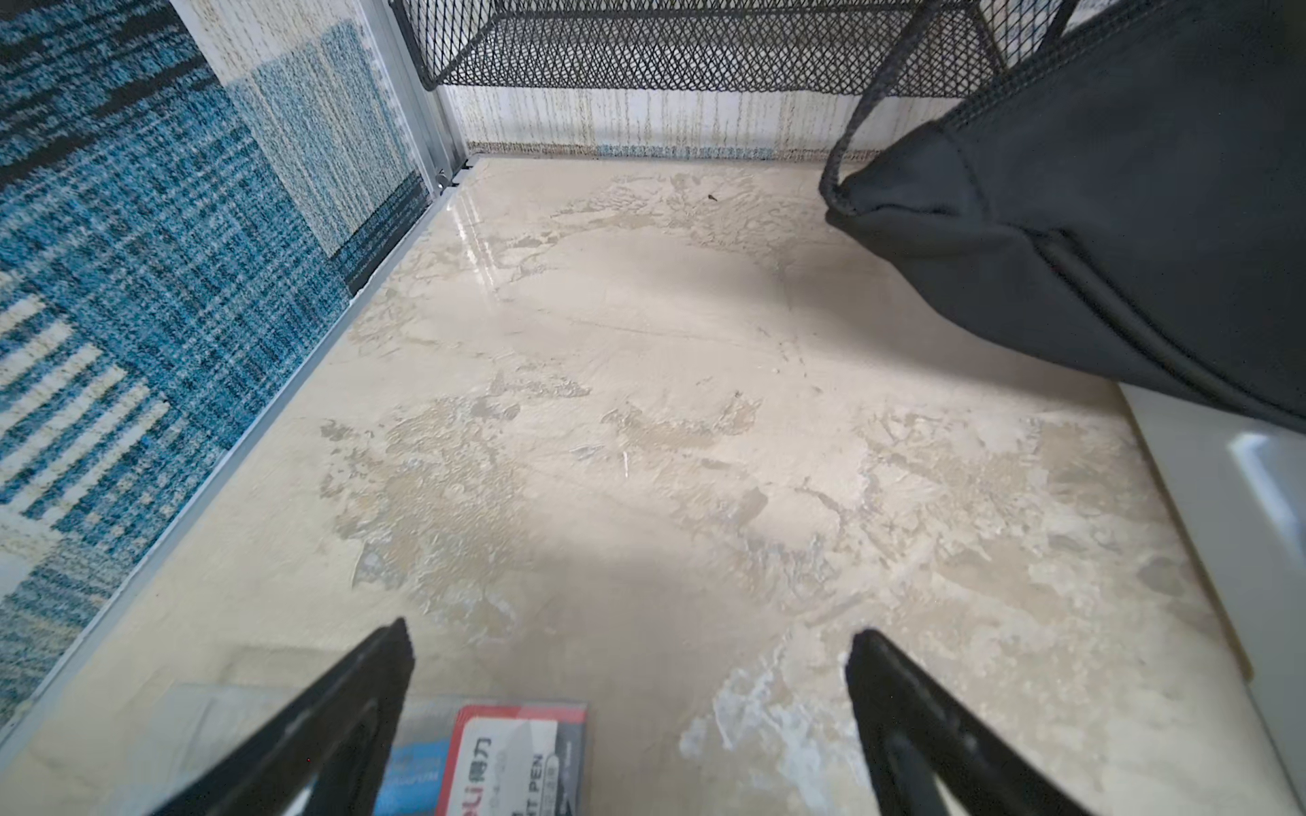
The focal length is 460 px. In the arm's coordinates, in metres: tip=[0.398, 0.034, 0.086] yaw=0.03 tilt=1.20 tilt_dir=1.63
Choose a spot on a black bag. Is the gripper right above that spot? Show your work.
Black bag: at (1090, 213)
Going straight down, the gripper lands at: (645, 716)
Error right in the image ~ 0.110 m
Error up in the image ~ 0.075 m
Image right, in the arm's axes = (cos(yaw), sin(yaw)) = (cos(0.03), sin(0.03)) = (1.000, 0.030)
Image up, in the arm's axes = (-sin(yaw), cos(yaw)) = (-0.030, 1.000)
Move = error right * image right + error up * image up = 0.110 * (1.000, 0.030) + 0.075 * (-0.030, 1.000) = (0.108, 0.078) m
New position = tip + move = (0.398, 0.034) + (0.108, 0.078) = (0.506, 0.112) m
Distance to move = sqrt(0.108**2 + 0.078**2) = 0.133 m
Lined up (within 0.02 m)? 0.133 >= 0.02, so no
